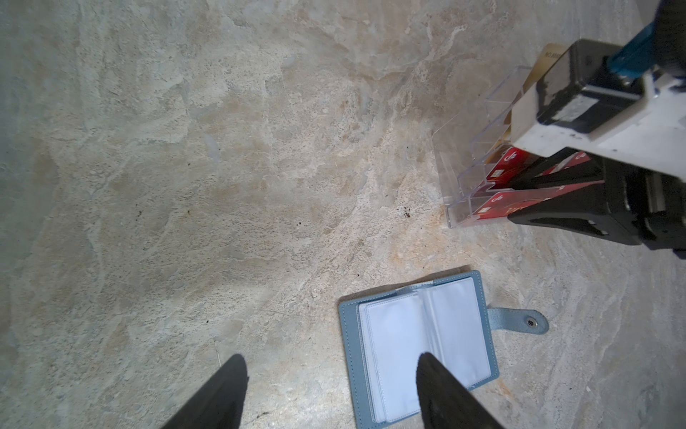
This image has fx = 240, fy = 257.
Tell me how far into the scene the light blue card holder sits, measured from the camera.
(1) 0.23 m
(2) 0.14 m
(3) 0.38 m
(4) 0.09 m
1
